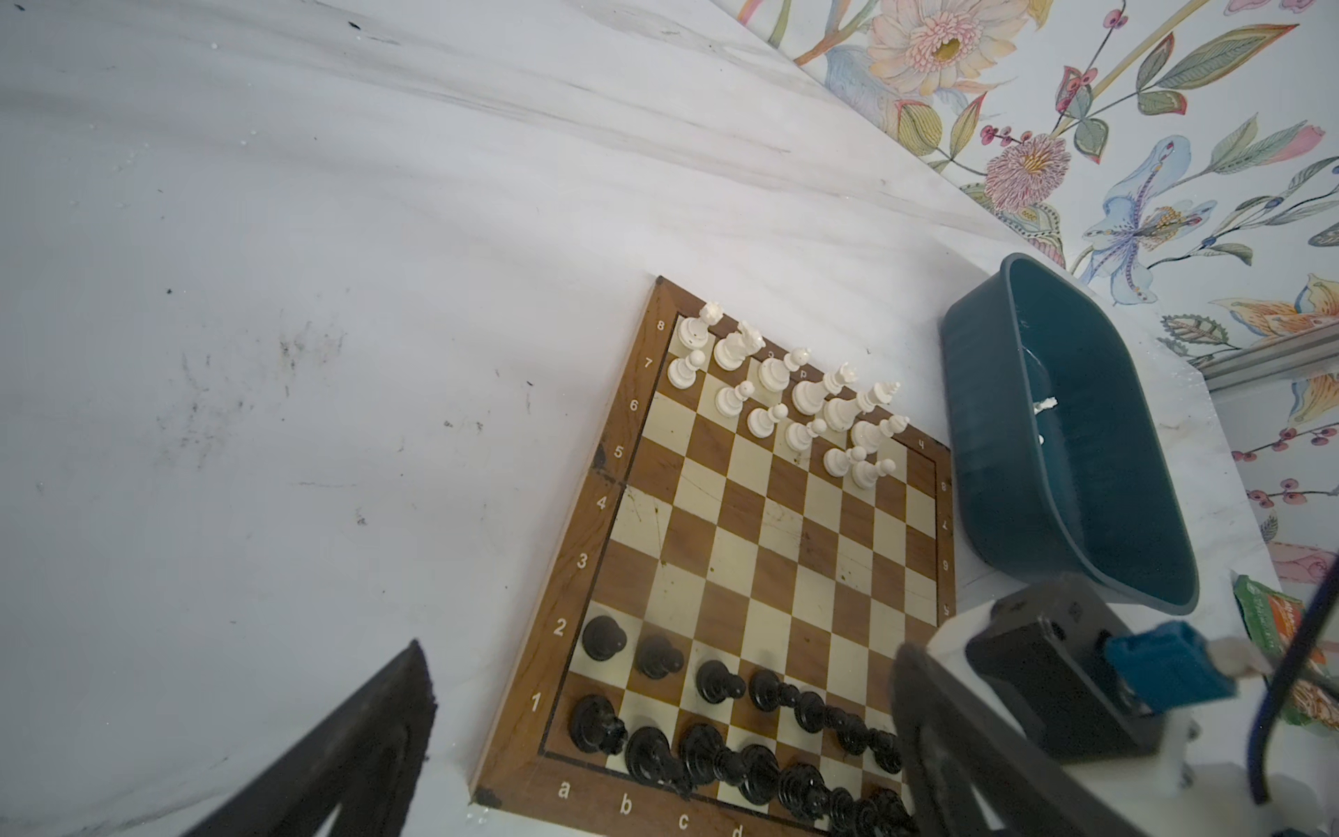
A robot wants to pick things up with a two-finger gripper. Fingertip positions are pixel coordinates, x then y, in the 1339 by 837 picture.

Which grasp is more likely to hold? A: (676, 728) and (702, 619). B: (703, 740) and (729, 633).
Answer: B

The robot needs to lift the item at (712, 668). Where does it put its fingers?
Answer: [[707, 753], [723, 621]]

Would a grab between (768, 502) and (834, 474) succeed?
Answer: No

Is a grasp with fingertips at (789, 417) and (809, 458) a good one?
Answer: Yes

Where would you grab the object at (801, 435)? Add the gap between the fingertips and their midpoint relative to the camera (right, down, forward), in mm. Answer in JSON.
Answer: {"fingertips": [[785, 409], [813, 467]], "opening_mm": 34, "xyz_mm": [79, 17, 272]}

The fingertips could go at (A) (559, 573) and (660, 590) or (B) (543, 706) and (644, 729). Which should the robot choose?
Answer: B

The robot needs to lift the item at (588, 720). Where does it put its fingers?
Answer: [[566, 782], [616, 672]]

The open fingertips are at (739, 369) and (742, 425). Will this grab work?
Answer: No

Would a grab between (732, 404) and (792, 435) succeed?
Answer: No

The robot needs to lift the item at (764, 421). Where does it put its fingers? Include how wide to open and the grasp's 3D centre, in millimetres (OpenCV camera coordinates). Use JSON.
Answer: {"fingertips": [[760, 393], [764, 450]], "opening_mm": 32, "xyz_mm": [55, 8, 264]}

